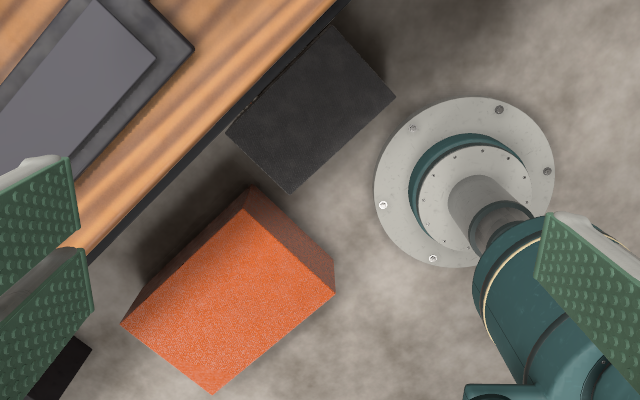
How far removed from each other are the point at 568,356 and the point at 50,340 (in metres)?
0.660

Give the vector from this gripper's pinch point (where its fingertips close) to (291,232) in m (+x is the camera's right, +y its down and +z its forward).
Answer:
(-0.086, 0.086, 1.326)

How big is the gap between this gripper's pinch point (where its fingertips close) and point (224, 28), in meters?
0.542

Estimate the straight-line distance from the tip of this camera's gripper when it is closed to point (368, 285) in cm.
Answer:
153.7

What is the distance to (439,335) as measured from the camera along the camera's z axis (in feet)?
5.744

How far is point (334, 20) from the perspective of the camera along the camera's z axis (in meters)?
1.373

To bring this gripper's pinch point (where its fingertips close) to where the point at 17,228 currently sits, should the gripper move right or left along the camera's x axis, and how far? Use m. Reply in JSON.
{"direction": "left", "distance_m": 0.082}

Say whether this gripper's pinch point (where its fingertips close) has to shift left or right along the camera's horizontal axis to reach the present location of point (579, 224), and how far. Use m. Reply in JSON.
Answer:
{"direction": "right", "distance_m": 0.088}

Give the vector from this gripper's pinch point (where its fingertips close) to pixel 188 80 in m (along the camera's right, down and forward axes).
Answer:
(-0.179, -0.179, 0.492)

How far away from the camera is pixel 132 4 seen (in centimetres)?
61.3

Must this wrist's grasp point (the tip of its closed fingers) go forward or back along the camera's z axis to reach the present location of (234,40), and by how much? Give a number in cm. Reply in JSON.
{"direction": "forward", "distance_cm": 47.4}

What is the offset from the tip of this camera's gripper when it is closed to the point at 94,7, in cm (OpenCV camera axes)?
(-27.8, -25.4, 42.8)

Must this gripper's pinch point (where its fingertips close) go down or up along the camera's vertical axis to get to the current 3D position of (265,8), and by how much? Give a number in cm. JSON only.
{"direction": "up", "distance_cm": 26.6}

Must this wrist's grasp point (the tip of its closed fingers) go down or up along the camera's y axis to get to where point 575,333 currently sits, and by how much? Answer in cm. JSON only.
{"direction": "down", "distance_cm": 16.5}

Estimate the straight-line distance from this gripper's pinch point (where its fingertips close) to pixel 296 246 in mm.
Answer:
1283

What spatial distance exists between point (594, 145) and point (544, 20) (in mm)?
423

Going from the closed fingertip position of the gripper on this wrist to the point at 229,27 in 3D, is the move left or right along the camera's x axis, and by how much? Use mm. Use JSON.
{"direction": "left", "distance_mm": 118}

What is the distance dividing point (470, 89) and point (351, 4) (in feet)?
1.408

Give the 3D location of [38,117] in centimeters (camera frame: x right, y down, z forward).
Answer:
(-37.8, -11.1, 65.1)

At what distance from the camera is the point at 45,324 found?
15.0 centimetres
